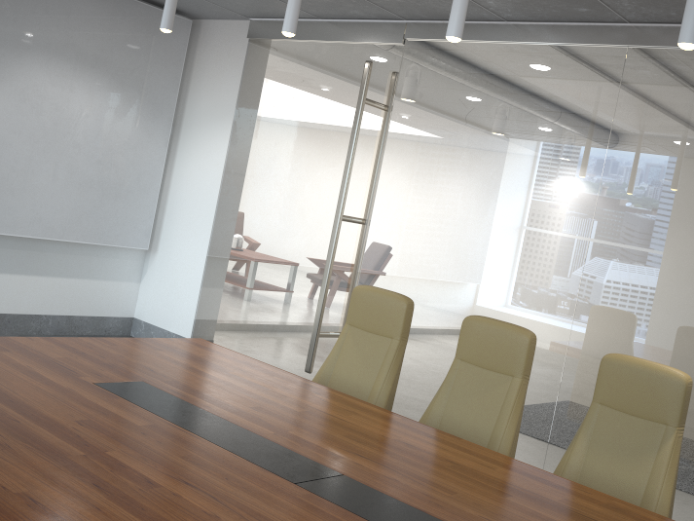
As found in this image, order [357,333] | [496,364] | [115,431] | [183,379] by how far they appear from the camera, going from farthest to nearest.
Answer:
[357,333]
[496,364]
[183,379]
[115,431]

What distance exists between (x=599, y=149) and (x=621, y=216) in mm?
520

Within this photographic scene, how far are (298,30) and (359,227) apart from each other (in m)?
2.08

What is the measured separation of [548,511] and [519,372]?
133cm

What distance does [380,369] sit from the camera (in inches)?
196

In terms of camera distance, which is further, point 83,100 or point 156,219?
point 156,219

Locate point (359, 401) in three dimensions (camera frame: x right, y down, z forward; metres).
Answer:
(0.06, 0.71, 4.37)

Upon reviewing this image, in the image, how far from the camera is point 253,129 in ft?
27.8

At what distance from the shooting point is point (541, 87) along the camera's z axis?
6475 millimetres

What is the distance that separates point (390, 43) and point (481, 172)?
4.99ft

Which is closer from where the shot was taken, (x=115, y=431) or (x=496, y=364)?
(x=115, y=431)

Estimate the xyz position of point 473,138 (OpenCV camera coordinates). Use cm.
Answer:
(101, -97, 683)

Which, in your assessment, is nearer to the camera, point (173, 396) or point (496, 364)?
point (173, 396)

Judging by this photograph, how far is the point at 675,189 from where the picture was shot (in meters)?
5.78

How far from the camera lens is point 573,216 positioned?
6240mm

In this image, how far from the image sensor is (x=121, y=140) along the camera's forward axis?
8665mm

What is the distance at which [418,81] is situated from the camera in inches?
284

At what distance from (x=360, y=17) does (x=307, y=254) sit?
218 cm

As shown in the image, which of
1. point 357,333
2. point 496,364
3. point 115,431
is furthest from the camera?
point 357,333

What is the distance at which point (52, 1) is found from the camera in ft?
25.7

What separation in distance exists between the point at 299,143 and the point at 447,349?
2.49 metres

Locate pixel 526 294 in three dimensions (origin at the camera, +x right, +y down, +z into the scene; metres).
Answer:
(1.34, 0.25, 6.44)

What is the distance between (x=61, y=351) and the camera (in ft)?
13.8
